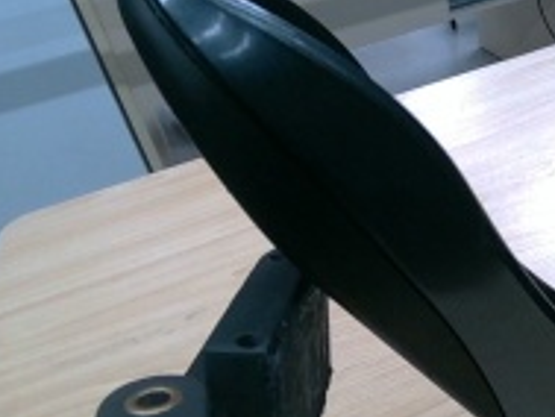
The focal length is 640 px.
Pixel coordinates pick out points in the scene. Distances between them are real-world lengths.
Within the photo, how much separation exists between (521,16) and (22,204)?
1.32 m

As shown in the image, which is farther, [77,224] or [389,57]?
[389,57]

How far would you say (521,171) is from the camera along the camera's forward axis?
0.42 m

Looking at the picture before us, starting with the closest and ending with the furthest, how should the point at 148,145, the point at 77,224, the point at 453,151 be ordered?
the point at 453,151 < the point at 77,224 < the point at 148,145

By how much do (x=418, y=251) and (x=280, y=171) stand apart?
25 mm

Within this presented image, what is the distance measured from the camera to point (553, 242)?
351 millimetres

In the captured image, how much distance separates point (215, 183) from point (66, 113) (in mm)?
974

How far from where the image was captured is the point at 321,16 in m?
1.53

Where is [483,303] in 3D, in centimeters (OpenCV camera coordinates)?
(3.4, 1.6, 10.1)

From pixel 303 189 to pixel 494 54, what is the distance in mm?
2160

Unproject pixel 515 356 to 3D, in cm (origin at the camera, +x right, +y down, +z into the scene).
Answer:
(4.2, 2.6, 10.7)

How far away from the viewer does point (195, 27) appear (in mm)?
88

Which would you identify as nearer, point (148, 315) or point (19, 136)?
point (148, 315)

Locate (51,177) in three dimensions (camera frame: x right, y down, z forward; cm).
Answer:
(-45.7, -6.1, 144.9)

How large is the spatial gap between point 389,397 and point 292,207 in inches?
9.26

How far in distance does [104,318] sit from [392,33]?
1328 mm

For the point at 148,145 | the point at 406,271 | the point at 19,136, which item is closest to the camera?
the point at 406,271

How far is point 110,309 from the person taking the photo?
1.357ft

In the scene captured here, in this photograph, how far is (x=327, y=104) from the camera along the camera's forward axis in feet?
0.24

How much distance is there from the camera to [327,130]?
0.07 metres

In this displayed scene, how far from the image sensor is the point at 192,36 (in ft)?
0.29

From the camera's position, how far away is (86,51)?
1.37 meters

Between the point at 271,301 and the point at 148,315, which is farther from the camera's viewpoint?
the point at 148,315
